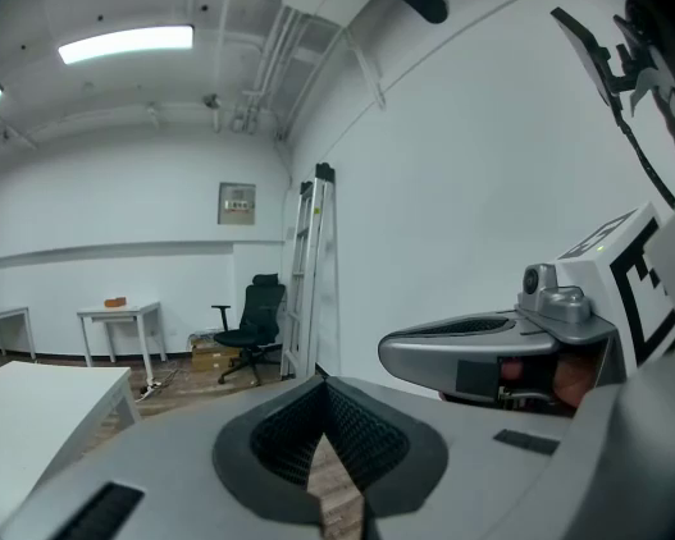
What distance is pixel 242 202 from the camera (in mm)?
2274

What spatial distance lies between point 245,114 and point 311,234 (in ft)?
6.64

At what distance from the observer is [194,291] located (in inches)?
79.41

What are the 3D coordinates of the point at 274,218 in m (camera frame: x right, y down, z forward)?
(-0.831, -0.705, 2.486)

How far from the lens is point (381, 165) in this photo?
1.08 m

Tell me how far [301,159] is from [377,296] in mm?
1915

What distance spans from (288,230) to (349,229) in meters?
1.30

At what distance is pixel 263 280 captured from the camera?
2288 mm

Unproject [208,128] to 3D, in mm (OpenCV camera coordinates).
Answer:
(-1690, -1953, 1986)

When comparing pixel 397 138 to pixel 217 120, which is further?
pixel 217 120

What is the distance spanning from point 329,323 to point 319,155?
158.8 cm

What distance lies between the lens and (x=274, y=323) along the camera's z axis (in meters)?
1.95

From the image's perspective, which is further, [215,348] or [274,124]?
[274,124]

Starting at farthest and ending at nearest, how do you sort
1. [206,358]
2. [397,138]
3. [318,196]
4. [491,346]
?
[206,358], [318,196], [397,138], [491,346]

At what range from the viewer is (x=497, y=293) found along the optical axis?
586 millimetres

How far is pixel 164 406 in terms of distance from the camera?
0.98 m

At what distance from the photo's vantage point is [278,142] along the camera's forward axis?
2.51 meters

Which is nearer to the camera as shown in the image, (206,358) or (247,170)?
(206,358)

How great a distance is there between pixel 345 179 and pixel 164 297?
2.40 metres

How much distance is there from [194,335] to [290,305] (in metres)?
1.31

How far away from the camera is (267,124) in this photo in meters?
2.21

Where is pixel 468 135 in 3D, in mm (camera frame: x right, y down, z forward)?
(531, -549, 628)

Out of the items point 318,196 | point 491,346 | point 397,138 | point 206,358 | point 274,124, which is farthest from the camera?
point 274,124
